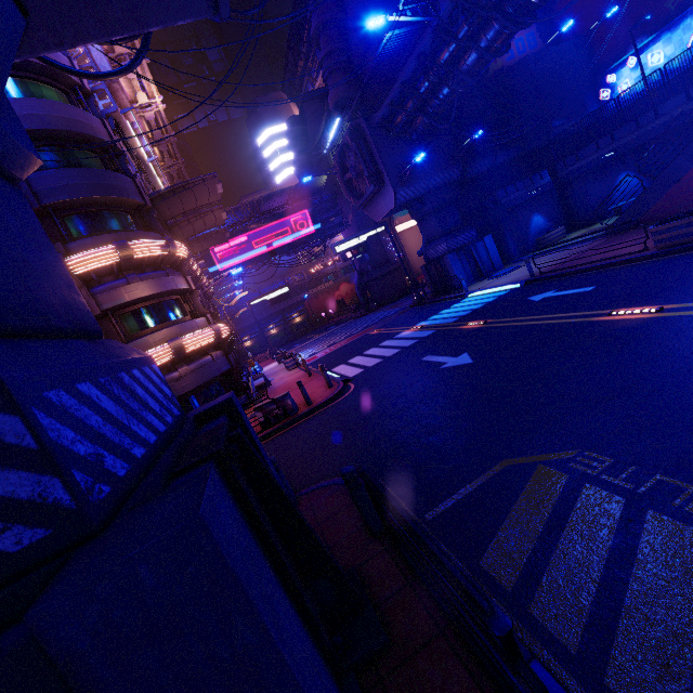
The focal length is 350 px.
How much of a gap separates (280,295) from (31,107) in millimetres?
26795

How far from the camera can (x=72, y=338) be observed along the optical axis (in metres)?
3.36

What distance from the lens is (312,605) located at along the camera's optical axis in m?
3.31

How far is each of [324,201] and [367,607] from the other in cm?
4392

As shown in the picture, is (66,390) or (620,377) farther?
(620,377)

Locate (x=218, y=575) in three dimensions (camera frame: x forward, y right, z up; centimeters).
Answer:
(157, -58, -104)

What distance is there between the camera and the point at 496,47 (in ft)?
51.7

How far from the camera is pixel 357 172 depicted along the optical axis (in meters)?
24.5

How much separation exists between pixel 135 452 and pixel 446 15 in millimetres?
20336

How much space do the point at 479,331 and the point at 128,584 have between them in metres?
13.4

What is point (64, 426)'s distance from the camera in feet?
6.75

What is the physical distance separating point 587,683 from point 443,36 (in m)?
20.9

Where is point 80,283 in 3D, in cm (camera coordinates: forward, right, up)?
(1439, -1104, 263)

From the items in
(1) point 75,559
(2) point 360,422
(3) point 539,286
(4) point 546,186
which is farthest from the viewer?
(4) point 546,186

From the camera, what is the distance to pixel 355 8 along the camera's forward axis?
26516 mm

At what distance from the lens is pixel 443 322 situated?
1802cm

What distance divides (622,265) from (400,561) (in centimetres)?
1427

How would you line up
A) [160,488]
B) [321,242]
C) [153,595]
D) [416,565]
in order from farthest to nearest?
[321,242], [416,565], [160,488], [153,595]

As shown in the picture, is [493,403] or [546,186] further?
[546,186]

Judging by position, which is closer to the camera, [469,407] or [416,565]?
[416,565]

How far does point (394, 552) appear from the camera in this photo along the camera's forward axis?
14.9ft

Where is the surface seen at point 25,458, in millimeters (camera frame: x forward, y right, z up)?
(1799, -1667, -582)

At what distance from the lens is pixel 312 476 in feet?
26.5
